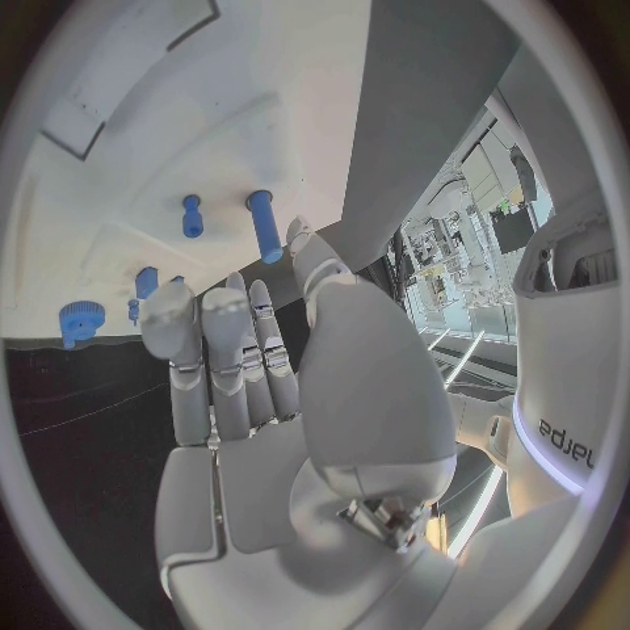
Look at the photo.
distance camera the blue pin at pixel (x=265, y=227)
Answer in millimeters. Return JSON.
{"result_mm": 116}

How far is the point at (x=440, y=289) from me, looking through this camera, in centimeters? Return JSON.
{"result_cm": 274.9}

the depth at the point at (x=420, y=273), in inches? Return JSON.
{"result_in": 104.2}

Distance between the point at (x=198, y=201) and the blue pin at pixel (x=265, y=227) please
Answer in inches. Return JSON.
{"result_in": 2.0}

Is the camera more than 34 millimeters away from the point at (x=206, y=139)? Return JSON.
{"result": true}

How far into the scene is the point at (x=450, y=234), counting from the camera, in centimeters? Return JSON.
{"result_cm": 239.1}

